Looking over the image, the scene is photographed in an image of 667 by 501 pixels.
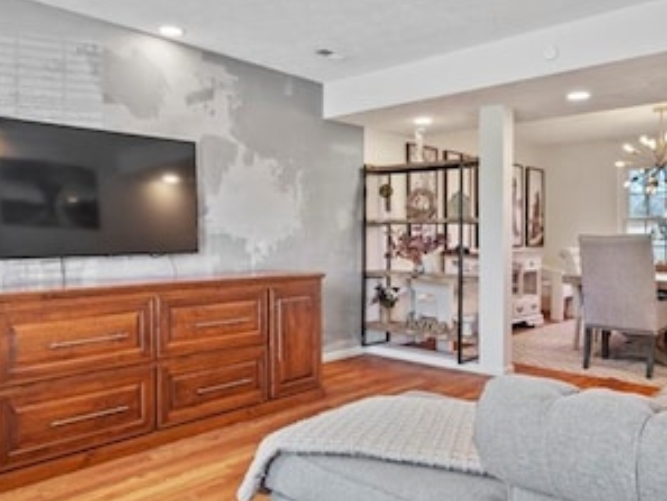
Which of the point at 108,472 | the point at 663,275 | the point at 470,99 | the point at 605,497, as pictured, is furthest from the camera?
the point at 663,275

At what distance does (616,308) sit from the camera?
182 inches

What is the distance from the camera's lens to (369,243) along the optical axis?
5.49 m

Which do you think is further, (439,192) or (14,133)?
(439,192)

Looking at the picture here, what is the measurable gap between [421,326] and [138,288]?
9.55ft

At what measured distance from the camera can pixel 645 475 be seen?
3.54 ft

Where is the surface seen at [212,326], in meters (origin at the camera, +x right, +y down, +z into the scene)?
(-0.71, 0.43, 3.27)

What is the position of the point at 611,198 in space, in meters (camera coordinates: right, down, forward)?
(3.79, -0.73, 8.23)

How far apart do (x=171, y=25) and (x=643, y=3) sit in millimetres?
2684

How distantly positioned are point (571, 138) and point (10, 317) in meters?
7.41

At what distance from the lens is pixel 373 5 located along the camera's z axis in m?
3.23

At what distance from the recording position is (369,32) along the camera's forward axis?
3.67 metres

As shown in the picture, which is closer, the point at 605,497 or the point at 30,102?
the point at 605,497

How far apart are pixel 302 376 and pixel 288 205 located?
1435 millimetres

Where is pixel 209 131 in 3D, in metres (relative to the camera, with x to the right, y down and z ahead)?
(-0.89, -0.85, 4.00)

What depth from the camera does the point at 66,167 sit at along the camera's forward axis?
3124 mm

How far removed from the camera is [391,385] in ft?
14.1

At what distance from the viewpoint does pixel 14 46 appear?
2.96 m

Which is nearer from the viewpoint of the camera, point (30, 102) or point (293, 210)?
point (30, 102)

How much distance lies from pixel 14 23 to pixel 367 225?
335 centimetres

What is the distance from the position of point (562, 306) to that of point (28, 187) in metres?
6.58

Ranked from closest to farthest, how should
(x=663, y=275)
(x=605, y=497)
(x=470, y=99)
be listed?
(x=605, y=497) → (x=470, y=99) → (x=663, y=275)

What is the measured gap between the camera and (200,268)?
395cm
